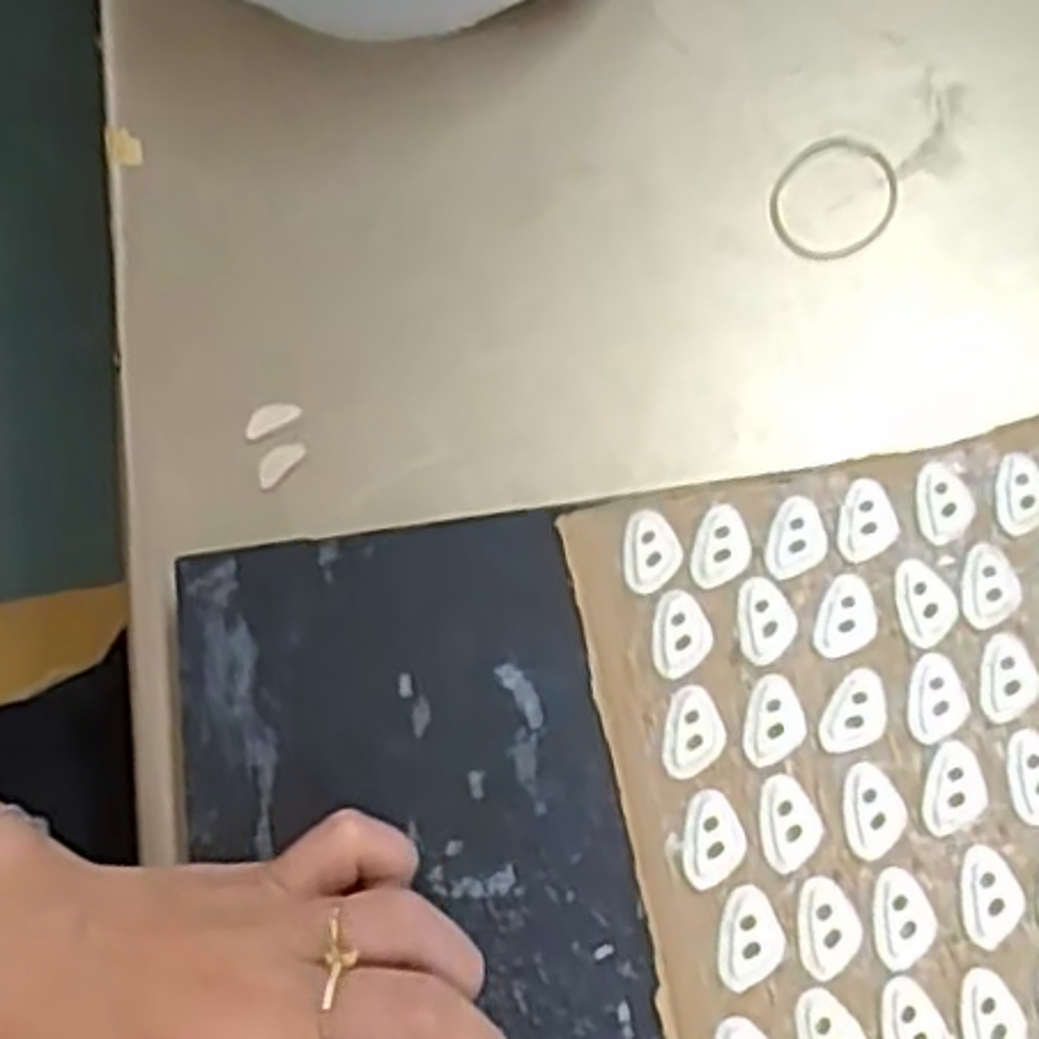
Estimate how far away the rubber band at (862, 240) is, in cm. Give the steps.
Endpoints: (767, 200), (900, 200)
Real size ≈ 4.5 cm
Apparent size = 900 − 767 = 133 px
Focal length ≈ 1310 px
Distance = focal length × real size / apparent size = 1310 × 4.5 / 133 = 44.3 cm
